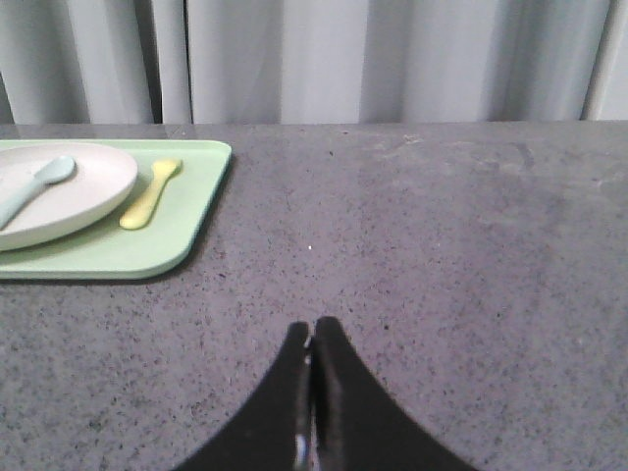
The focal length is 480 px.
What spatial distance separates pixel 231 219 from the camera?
1.395 feet

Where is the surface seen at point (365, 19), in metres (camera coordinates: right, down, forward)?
(0.068, -0.255, 0.604)

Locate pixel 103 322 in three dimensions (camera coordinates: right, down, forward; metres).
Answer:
(-0.132, 0.062, 0.309)

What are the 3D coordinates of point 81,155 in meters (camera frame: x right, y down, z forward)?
(-0.240, -0.072, 0.510)

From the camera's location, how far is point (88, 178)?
488mm

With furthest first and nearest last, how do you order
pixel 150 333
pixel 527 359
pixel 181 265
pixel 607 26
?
pixel 607 26
pixel 181 265
pixel 150 333
pixel 527 359

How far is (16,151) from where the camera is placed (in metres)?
0.505

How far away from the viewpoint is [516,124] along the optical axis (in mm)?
645

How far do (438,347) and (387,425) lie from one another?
22.9 centimetres

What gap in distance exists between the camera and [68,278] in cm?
34.0

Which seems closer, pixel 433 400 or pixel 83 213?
pixel 433 400

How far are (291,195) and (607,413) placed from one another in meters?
0.303

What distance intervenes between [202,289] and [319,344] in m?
0.251

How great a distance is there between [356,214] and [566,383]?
0.708 feet

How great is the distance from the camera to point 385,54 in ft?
2.069

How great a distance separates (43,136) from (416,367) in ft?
1.853

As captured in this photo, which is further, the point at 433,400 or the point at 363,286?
the point at 363,286

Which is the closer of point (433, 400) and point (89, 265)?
point (433, 400)

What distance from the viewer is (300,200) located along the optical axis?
0.455 metres

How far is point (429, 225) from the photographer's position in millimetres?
414

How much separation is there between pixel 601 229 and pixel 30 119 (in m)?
0.705

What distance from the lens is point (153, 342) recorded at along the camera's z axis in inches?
11.48

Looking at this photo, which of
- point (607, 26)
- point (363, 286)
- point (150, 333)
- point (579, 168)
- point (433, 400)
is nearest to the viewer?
point (433, 400)
